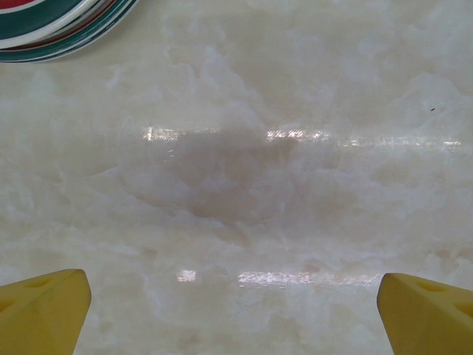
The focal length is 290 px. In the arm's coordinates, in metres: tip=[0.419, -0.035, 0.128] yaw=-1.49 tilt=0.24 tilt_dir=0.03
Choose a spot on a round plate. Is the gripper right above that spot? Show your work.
Round plate: pixel (24, 53)
Where the gripper would land: (231, 195)
Error right in the image ≈ -0.113 m
Error up in the image ≈ 0.086 m
Image right, in the arm's axes = (cos(yaw), sin(yaw)) = (cos(-1.49), sin(-1.49)) = (0.081, -0.997)
Image up, in the arm's axes = (-sin(yaw), cos(yaw)) = (0.997, 0.081)
Move = error right × image right + error up × image up = -0.113 × (0.081, -0.997) + 0.086 × (0.997, 0.081) = (0.077, 0.120) m
Goal = tip + move = (0.419, -0.035) + (0.077, 0.120) = (0.496, 0.085) m
Length of the move = √(0.077² + 0.120²) = 0.143 m
Lined up (within 0.02 m)? 0.143 ≥ 0.02, so no
